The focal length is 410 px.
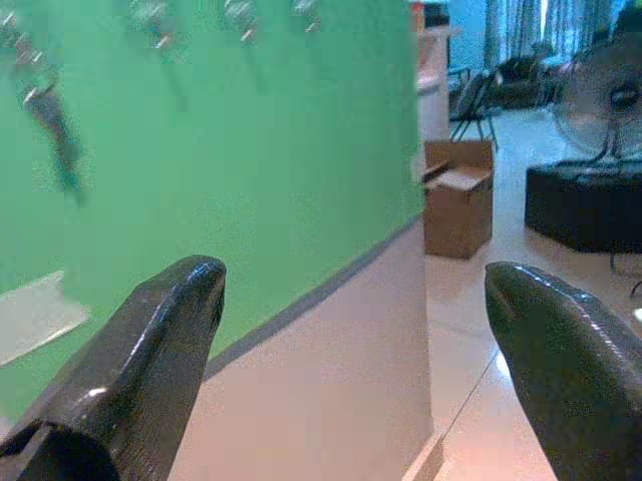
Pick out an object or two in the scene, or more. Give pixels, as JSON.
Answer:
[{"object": "cardboard box", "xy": [457, 195]}, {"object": "fan", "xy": [606, 100]}]

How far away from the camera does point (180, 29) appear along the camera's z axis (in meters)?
0.31

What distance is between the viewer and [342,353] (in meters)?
0.54

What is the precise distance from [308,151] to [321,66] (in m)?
0.09

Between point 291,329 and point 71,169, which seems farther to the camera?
point 291,329

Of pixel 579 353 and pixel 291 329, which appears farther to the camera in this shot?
pixel 291 329

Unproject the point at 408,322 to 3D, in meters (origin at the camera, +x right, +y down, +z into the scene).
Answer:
(0.138, 0.136, 0.669)

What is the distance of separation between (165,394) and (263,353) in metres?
0.37

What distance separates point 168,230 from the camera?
32.1 centimetres

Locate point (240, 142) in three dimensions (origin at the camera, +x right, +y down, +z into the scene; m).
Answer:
(-0.075, -0.086, 0.362)

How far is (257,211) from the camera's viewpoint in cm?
38.8

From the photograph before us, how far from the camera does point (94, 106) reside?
271mm

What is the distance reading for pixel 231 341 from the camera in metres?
0.39

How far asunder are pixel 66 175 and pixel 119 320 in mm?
244

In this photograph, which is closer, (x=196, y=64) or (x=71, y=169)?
(x=71, y=169)

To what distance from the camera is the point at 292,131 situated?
408 mm

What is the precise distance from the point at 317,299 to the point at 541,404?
407 mm

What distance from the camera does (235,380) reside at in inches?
15.82
